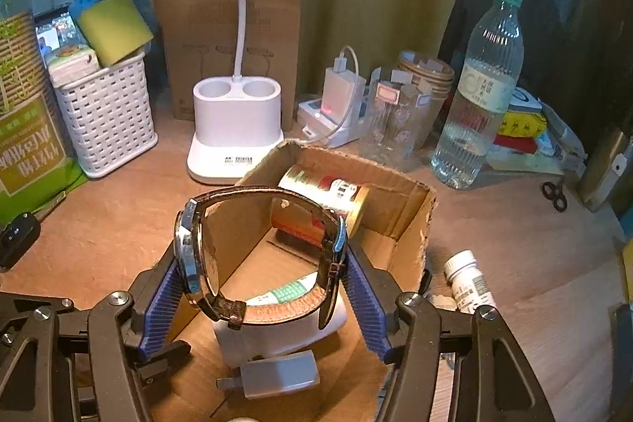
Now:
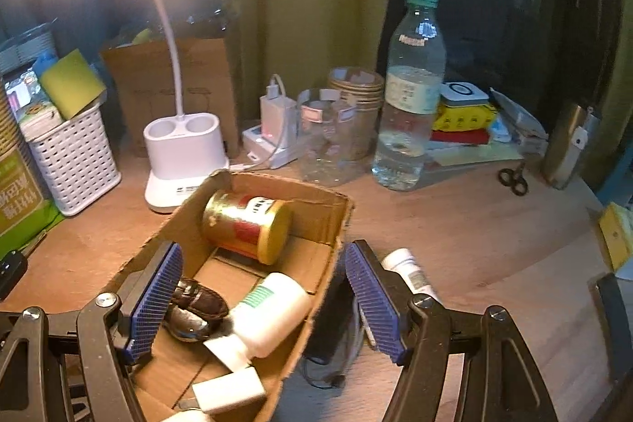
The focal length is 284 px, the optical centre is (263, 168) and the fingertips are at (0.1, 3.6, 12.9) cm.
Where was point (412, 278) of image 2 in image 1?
[476, 283]
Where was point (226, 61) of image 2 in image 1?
[296, 24]
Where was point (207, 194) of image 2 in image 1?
[275, 168]
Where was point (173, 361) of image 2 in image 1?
[215, 360]
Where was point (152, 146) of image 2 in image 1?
[201, 107]
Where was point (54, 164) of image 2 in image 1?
[84, 116]
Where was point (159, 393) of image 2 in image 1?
[195, 397]
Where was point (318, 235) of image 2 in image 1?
[384, 226]
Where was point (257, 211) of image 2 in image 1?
[341, 195]
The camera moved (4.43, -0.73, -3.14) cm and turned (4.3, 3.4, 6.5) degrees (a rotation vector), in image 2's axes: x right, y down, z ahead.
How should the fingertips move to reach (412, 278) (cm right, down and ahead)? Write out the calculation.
Match in image 1: (476, 283)
Lens distortion: too large to triangulate
Estimated depth ≈ 19.6 cm
Right of the camera ≈ 12.1 cm
Down from the camera ≈ 9.0 cm
Offset = (right, down, depth) - fingertips = (12.1, 9.0, 19.6) - (0.1, 3.6, 12.9) = (12.0, 5.4, 6.7) cm
Is that point where the fingertips would close? no
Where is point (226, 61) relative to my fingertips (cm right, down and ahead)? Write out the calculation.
Match in image 1: (296, 24)
Lens distortion: too large to triangulate
Estimated depth ≈ 29.5 cm
Right of the camera ≈ -4.1 cm
Down from the camera ≈ -11.7 cm
Offset = (right, down, depth) - fingertips = (-4.1, -11.7, 29.5) - (0.1, 3.6, 12.9) = (-4.2, -15.3, 16.6) cm
Is that point where the fingertips would close? no
